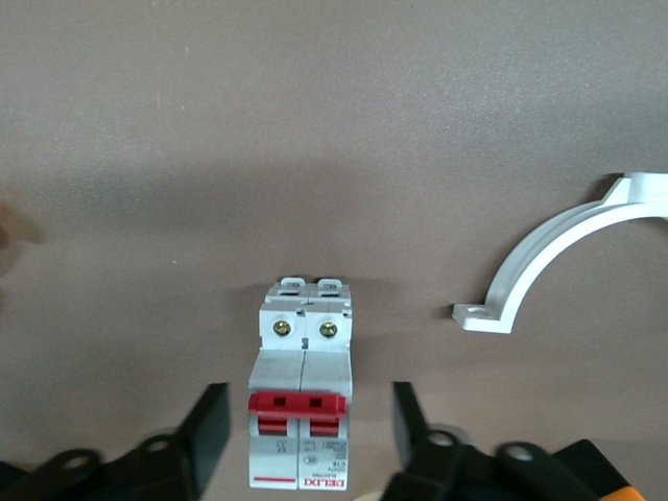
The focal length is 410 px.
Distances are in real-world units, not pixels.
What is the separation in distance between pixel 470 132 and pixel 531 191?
0.040 metres

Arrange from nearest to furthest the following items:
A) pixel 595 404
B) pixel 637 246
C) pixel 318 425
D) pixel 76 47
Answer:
pixel 318 425 < pixel 76 47 < pixel 637 246 < pixel 595 404

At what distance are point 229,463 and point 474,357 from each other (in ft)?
0.473

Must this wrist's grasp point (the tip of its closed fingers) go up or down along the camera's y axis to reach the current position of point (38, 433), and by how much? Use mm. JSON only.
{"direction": "down", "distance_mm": 38}

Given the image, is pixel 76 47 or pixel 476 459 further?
pixel 76 47

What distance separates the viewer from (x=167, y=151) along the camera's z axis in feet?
0.586

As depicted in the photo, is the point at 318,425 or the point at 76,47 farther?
the point at 76,47

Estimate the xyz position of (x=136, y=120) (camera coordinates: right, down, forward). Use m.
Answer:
(-0.088, -0.058, 0.175)

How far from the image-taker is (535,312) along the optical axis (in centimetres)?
19.7

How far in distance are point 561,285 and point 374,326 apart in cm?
9.2

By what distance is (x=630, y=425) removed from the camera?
0.213 m

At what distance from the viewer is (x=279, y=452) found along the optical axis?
14.0 centimetres

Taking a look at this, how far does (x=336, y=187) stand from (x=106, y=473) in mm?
131

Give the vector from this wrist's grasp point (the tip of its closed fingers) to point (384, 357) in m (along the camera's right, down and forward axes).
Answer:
(0.035, -0.007, 0.040)

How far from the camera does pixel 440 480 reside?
89mm

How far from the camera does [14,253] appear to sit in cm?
19.0

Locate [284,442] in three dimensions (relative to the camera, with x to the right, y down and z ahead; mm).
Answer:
(-18, 65, 138)

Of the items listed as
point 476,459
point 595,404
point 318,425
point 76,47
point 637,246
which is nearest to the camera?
point 476,459

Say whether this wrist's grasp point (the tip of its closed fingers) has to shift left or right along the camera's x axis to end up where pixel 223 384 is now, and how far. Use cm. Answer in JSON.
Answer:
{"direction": "left", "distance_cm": 3.6}

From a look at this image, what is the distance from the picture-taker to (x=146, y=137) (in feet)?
0.581

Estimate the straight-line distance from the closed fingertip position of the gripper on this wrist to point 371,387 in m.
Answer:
0.053

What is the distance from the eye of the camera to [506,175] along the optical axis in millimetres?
181

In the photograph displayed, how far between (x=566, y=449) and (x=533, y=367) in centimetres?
5.4

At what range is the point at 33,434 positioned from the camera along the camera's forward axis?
215mm

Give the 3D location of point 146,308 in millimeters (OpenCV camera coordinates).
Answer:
(-93, 28, 197)

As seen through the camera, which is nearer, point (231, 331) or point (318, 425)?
point (318, 425)

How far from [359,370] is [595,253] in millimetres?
127
